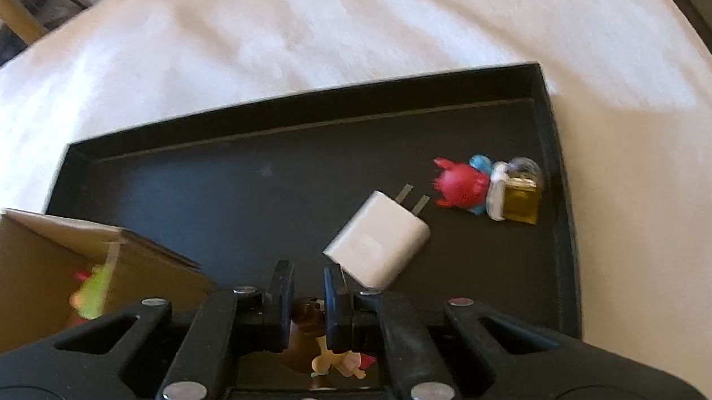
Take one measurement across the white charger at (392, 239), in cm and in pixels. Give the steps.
Physical span ≈ 4.0 cm
Edge pixels: (358, 210), (413, 256)
Apparent span = √((413 - 358)² + (256 - 210)²) = 72 px
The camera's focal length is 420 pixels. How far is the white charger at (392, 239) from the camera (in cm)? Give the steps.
Depth = focal length · physical span / apparent span = 420 · 4.0 / 72 = 23.3 cm
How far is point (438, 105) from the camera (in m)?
0.259
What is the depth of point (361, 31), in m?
0.342
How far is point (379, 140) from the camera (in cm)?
26.9
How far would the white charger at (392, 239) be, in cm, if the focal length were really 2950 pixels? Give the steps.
Depth = focal length · physical span / apparent span = 2950 · 4.0 / 72 = 163.9 cm
